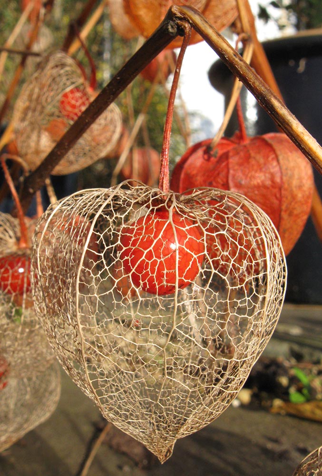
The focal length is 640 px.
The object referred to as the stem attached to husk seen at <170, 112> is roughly 3.1 centimeters long.
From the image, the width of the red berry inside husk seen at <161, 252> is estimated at 1.5 centimeters.
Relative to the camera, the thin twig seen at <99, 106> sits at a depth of 12.3 centimeters.
